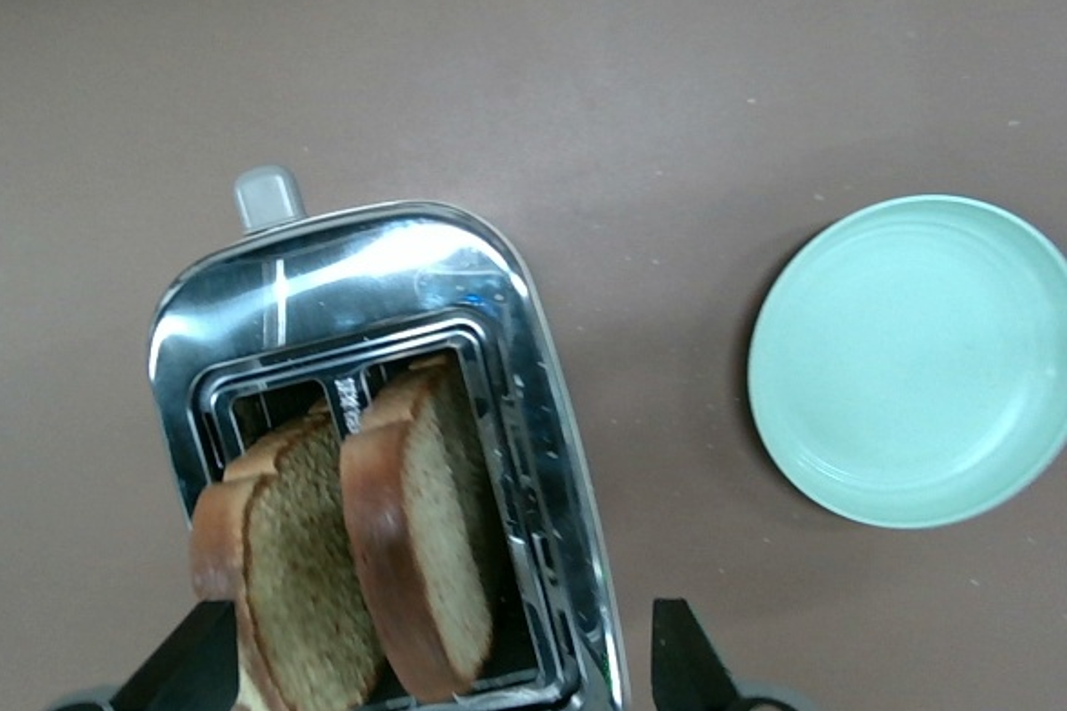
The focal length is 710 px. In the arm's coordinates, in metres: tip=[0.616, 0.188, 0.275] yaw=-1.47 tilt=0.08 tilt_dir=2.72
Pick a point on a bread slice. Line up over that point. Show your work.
Bread slice: pixel (422, 522)
Spot straight below the gripper: (478, 451)
Gap right in the picture ≈ -0.016 m
Gap up in the picture ≈ -0.005 m
Picture right, in the arm's axes = (cos(yaw), sin(yaw)) = (cos(-1.47), sin(-1.47)) = (0.101, -0.995)
Picture up, in the arm's axes = (-sin(yaw), cos(yaw)) = (0.995, 0.101)
Move = gap right · picture right + gap up · picture up = -0.016 · (0.101, -0.995) + (-0.005) · (0.995, 0.101) = (-0.007, 0.015) m
Goal = tip + move = (0.616, 0.188) + (-0.007, 0.015) = (0.609, 0.203) m
Length of the move = √((-0.007)² + 0.015²) = 0.017 m
Already lined up (within 0.02 m)? 0.017 < 0.02, so yes
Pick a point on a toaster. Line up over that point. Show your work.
Toaster: pixel (300, 317)
Spot straight below the gripper: (478, 451)
Gap right in the picture ≈ -0.062 m
Gap up in the picture ≈ 0.060 m
Picture right, in the arm's axes = (cos(yaw), sin(yaw)) = (cos(-1.47), sin(-1.47)) = (0.101, -0.995)
Picture up, in the arm's axes = (-sin(yaw), cos(yaw)) = (0.995, 0.101)
Move = gap right · picture right + gap up · picture up = -0.062 · (0.101, -0.995) + 0.060 · (0.995, 0.101) = (0.053, 0.068) m
Goal = tip + move = (0.616, 0.188) + (0.053, 0.068) = (0.669, 0.256) m
Length of the move = √(0.053² + 0.068²) = 0.086 m
Already lined up (within 0.02 m)? 0.086 ≥ 0.02, so no
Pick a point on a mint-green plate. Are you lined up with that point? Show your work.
Mint-green plate: pixel (907, 359)
Spot straight below the gripper: (478, 451)
Gap right in the picture ≈ 0.255 m
Gap up in the picture ≈ 0.007 m
Picture right, in the arm's axes = (cos(yaw), sin(yaw)) = (cos(-1.47), sin(-1.47)) = (0.101, -0.995)
Picture up, in the arm's axes = (-sin(yaw), cos(yaw)) = (0.995, 0.101)
Move = gap right · picture right + gap up · picture up = 0.255 · (0.101, -0.995) + 0.007 · (0.995, 0.101) = (0.033, -0.253) m
Goal = tip + move = (0.616, 0.188) + (0.033, -0.253) = (0.649, -0.065) m
Length of the move = √(0.033² + (-0.253)²) = 0.255 m
Lined up (within 0.02 m)? 0.255 ≥ 0.02, so no
